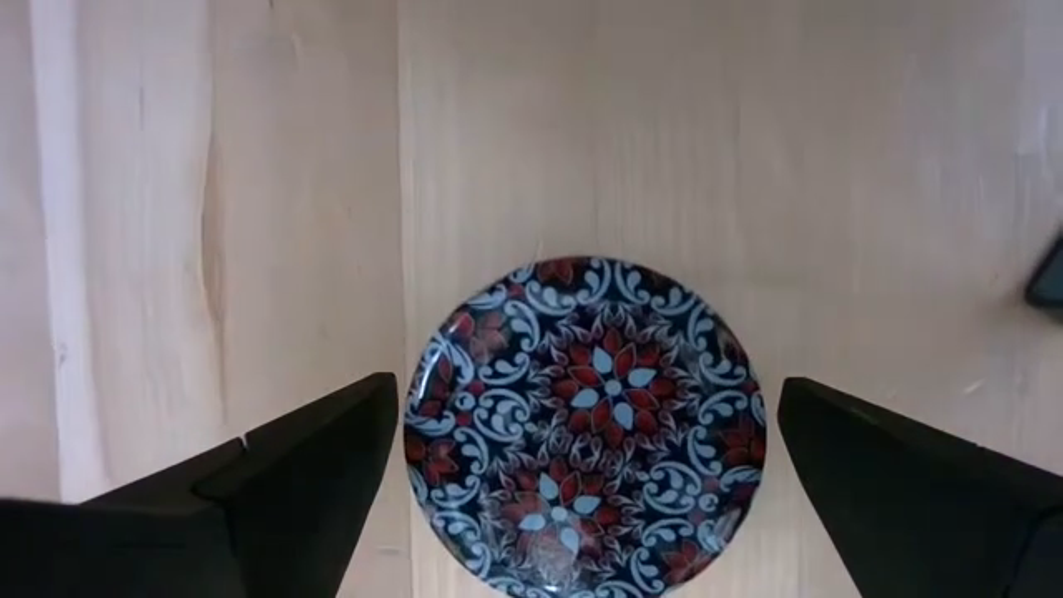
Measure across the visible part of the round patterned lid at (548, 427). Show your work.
Physical size ≈ 6.0 cm
Edge pixels: (406, 427), (764, 427)
Size in the image = 764 - 406 = 358 px
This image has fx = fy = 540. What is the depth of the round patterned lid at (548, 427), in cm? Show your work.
Depth = focal length × physical size / size in the image = 540 × 6.0 / 358 = 9.1 cm
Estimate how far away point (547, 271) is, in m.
0.089
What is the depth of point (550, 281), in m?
0.088
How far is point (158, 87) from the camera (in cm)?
13.4
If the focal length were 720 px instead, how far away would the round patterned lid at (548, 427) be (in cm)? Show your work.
Depth = focal length × physical size / size in the image = 720 × 6.0 / 358 = 12.1 cm
